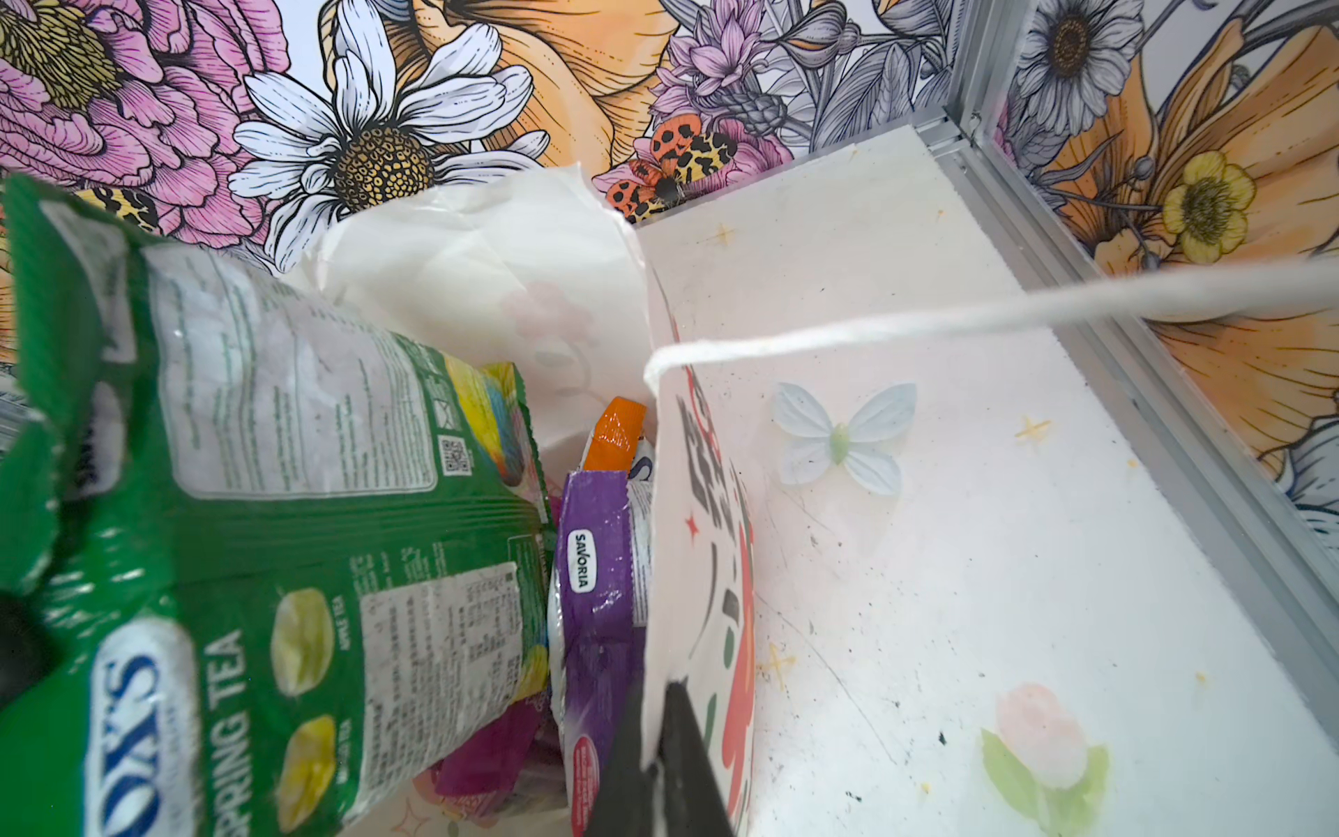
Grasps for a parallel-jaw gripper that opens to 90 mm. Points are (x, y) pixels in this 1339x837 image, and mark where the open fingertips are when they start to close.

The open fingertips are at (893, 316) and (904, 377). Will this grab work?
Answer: No

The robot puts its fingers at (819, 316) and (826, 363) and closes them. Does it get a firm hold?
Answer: Yes

